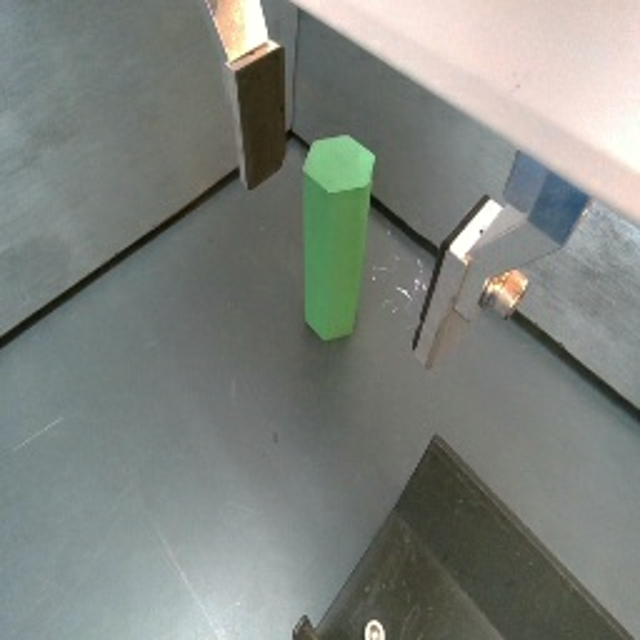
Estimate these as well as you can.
<question>depth of point (x=286, y=436)
[A] 499 mm [B] 248 mm [C] 1003 mm [D] 124 mm</question>
<answer>B</answer>
<question>How far away does point (x=278, y=116) sit from the point where this was shot?
[A] 75 mm [B] 40 mm [C] 141 mm [D] 21 mm</question>
<answer>C</answer>
<question>Given point (x=183, y=536) and point (x=273, y=118), return the one closer to the camera.
[A] point (x=273, y=118) [B] point (x=183, y=536)</question>
<answer>A</answer>
<question>Could you estimate how far point (x=38, y=43) is from the camera?
[A] 277 mm [B] 135 mm [C] 66 mm [D] 32 mm</question>
<answer>A</answer>
<question>Point (x=51, y=146) is how far from the camera?
[A] 534 mm [B] 283 mm [C] 1010 mm</question>
<answer>B</answer>
